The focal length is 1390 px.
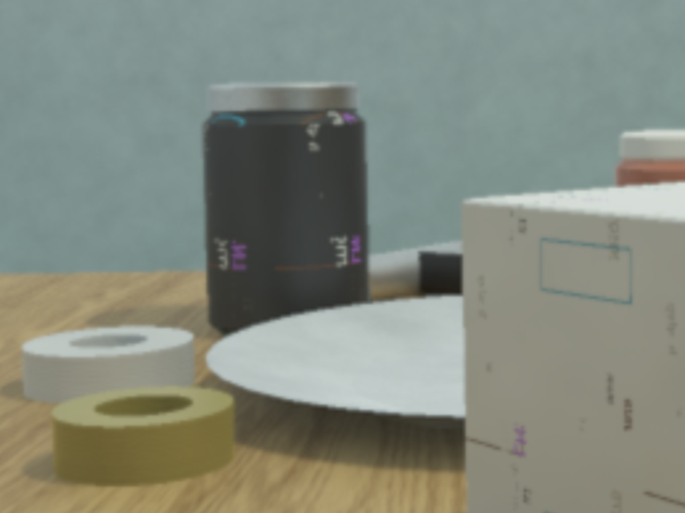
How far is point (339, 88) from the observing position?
0.693 metres

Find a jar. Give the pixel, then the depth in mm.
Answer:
(284,202), 684 mm

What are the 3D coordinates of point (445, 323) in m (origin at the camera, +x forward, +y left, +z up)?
(0.666, -0.049, -0.032)

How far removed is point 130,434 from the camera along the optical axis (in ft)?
1.473

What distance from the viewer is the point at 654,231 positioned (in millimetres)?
292

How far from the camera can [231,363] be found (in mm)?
555

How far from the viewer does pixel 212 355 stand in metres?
0.565

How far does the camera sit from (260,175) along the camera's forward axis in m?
0.684

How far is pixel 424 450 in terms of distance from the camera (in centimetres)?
47.7

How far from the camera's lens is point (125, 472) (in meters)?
0.451
